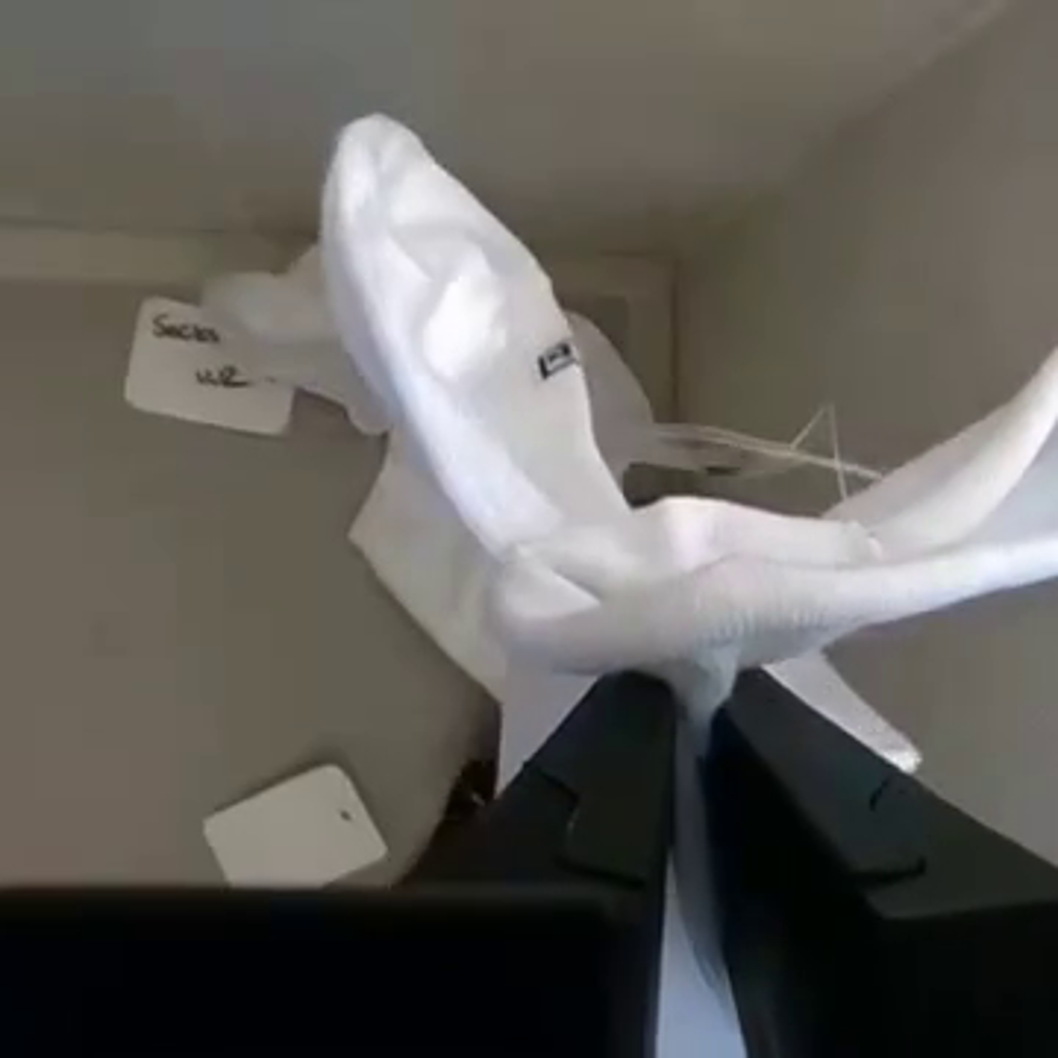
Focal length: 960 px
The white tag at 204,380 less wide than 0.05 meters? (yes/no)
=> Yes
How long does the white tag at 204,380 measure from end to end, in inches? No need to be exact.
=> It measures roughly 2 inches.
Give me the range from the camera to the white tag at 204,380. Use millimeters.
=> That's 296 millimeters.
